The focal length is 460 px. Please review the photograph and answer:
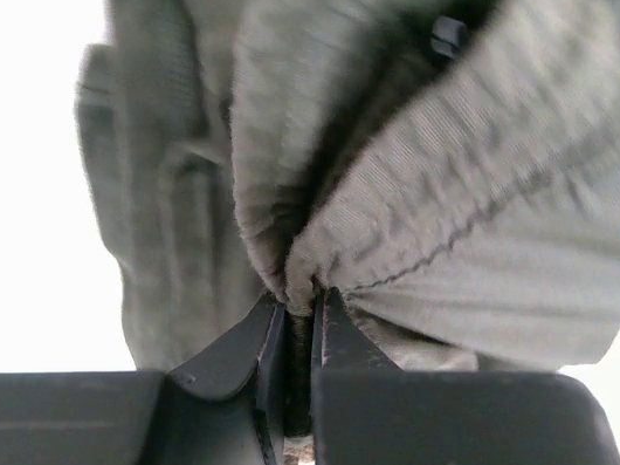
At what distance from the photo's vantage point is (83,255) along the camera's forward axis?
0.18m

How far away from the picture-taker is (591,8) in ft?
0.47

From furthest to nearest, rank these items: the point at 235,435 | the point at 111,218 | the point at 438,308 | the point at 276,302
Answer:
the point at 438,308 > the point at 111,218 > the point at 276,302 > the point at 235,435

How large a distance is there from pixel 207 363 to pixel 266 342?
0.02 meters

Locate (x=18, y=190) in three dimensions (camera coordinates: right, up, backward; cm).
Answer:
(-10.1, 1.5, -16.0)

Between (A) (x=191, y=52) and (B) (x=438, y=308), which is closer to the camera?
(A) (x=191, y=52)

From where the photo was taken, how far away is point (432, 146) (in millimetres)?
151

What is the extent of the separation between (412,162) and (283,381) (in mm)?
81

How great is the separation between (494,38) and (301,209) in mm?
80

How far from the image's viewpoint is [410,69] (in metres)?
0.15

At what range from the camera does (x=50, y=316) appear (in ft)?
0.66

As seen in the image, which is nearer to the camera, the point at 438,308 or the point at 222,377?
the point at 222,377

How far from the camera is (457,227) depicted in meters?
0.17

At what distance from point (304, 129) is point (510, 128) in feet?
0.23

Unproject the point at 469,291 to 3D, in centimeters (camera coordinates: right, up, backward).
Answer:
(7.0, -2.6, -19.8)

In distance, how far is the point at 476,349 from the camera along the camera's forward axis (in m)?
0.23

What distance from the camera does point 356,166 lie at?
0.486 ft

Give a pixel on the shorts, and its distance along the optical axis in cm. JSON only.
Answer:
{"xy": [448, 191], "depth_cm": 16.0}
